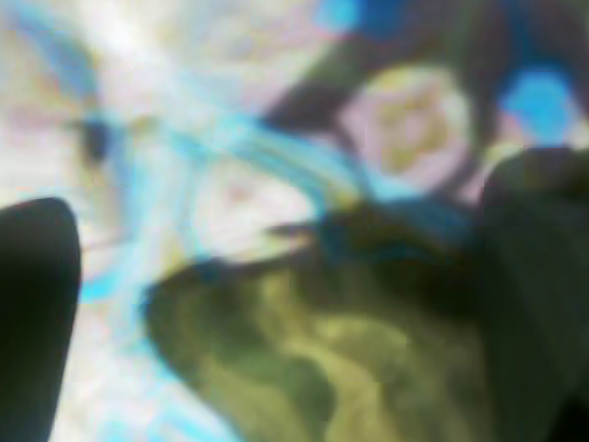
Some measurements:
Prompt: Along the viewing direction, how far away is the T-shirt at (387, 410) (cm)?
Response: It's about 15.6cm away.

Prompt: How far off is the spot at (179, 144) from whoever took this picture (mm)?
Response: I'd estimate 141mm.

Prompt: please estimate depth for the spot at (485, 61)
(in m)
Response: About 0.113m from the camera.

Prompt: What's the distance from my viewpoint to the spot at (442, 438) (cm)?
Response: 15.4cm, roughly.

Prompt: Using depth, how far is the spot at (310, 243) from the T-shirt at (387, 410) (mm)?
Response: About 47mm, straight-line.

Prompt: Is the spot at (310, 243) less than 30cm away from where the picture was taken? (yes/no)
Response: yes

